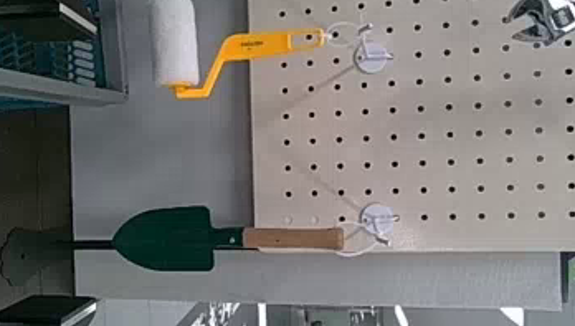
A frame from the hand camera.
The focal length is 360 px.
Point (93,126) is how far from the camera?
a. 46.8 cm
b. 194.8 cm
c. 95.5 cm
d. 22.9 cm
a. 46.8 cm
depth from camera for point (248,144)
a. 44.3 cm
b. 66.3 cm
a. 44.3 cm
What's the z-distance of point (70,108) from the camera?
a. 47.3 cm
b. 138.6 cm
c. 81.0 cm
a. 47.3 cm
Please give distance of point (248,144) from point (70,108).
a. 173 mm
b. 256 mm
b. 256 mm
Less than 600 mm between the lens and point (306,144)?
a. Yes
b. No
a. Yes
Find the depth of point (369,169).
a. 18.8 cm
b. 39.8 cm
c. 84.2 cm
b. 39.8 cm
